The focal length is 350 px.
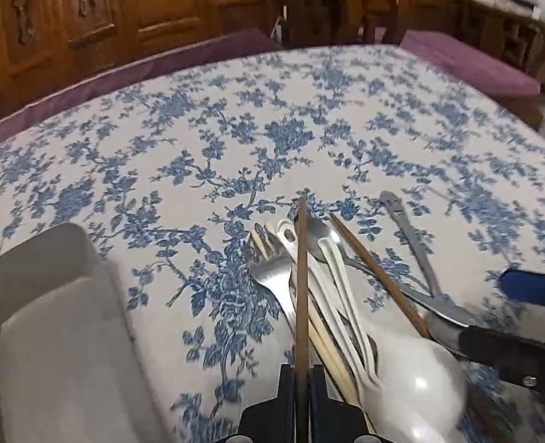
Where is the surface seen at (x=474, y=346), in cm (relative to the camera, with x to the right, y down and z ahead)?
(8.7, 5.1, 12.6)

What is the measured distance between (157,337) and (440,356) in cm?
17.0

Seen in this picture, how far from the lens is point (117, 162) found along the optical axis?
35.3 cm

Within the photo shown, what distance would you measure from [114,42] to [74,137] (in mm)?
765

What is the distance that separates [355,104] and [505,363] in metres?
0.372

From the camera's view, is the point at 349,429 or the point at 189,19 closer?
the point at 349,429

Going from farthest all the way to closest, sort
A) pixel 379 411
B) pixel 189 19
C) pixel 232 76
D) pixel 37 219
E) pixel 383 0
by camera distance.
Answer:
1. pixel 189 19
2. pixel 383 0
3. pixel 232 76
4. pixel 37 219
5. pixel 379 411

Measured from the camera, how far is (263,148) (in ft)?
1.145

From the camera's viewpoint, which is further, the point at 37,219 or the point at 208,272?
the point at 37,219

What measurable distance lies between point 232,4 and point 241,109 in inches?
34.26

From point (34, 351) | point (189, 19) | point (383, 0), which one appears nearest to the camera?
point (34, 351)

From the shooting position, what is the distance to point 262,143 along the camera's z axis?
354 millimetres

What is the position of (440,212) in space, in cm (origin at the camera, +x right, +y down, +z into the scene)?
(14.1, -1.2, 27.6)

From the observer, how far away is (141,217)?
0.939 ft

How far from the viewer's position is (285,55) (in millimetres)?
572

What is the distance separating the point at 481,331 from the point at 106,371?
0.208 m

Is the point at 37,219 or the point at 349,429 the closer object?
the point at 349,429

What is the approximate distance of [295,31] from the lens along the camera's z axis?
0.893 metres

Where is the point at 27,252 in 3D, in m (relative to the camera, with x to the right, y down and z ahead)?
(-0.173, 0.013, 0.205)

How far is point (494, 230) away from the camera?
260mm

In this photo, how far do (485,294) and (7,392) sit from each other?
351 millimetres

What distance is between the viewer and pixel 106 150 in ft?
1.238

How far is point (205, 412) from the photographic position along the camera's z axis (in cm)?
17.0
